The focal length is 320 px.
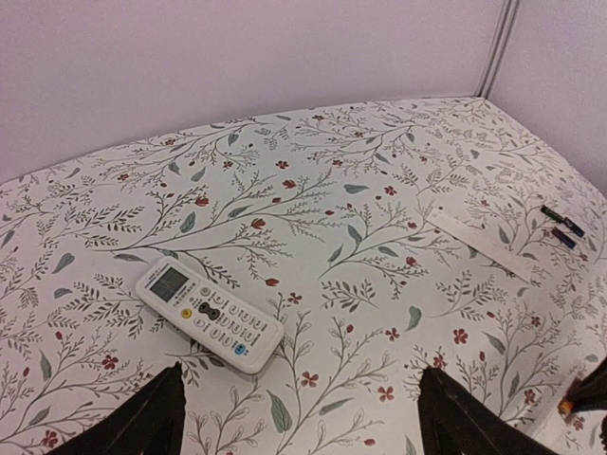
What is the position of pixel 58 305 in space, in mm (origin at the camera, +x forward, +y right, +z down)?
(248, -237, 80)

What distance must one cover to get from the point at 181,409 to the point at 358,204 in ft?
1.03

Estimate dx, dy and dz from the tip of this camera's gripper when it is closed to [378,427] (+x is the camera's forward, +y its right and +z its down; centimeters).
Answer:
(11.4, 5.9, 10.3)

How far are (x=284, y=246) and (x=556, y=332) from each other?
31.6 centimetres

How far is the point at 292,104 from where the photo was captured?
534mm

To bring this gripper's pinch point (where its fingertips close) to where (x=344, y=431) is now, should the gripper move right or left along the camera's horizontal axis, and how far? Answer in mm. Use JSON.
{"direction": "right", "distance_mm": 32}

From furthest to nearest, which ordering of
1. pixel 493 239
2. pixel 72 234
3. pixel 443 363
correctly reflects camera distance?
pixel 493 239 → pixel 72 234 → pixel 443 363

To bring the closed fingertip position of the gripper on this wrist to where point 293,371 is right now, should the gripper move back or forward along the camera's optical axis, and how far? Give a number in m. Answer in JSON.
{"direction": "forward", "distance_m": 0.143}

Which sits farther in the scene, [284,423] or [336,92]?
[336,92]

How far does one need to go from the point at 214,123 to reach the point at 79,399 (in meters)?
0.42

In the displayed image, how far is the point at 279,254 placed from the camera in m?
0.32

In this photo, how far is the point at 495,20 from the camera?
0.58 metres

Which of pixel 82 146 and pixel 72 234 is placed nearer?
pixel 72 234

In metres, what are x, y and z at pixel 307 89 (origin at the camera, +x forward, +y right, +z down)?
(0.525, 0.012, -0.231)

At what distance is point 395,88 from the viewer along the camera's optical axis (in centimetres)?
60.6

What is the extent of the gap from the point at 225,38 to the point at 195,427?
1.526 ft

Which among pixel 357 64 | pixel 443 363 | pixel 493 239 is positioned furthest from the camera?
pixel 357 64

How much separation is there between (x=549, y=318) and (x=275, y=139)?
427 millimetres

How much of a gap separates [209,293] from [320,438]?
0.472ft

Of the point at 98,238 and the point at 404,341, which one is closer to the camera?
the point at 404,341

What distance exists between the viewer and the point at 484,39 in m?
0.61

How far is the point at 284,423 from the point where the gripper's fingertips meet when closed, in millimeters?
149

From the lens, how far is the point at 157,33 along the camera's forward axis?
354 mm

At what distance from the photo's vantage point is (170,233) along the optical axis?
1.061ft

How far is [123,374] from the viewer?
0.22 m

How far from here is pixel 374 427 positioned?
0.682 feet

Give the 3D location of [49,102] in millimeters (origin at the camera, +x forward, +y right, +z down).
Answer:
(336, -350, -168)
